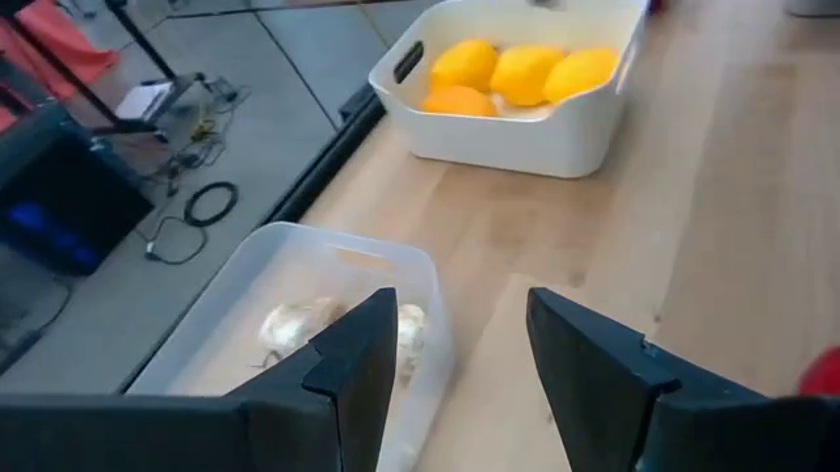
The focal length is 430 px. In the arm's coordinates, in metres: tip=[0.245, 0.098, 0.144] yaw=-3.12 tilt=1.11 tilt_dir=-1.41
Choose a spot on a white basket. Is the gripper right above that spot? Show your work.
White basket: pixel (505, 142)
Where the gripper would land: (525, 470)
Offset right in the picture ≈ 0.024 m (measured parallel to the ground, though from here the point appears left of the landing spot)
Offset up in the picture ≈ 0.214 m
Picture right, in the arm's axes = (cos(yaw), sin(yaw)) = (cos(-3.12), sin(-3.12)) = (-1.000, -0.022)
Picture up, in the arm's axes = (-sin(yaw), cos(yaw)) = (0.022, -1.000)
Move = offset right · picture right + offset up · picture up = 0.024 · (-1.000, -0.022) + 0.214 · (0.022, -1.000) = (-0.019, -0.215) m
New position = tip + move = (0.245, 0.098) + (-0.019, -0.215) = (0.226, -0.117) m
Length of the move = √((-0.019)² + (-0.215)²) = 0.216 m
Lined up (within 0.02 m)? 0.216 ≥ 0.02, so no
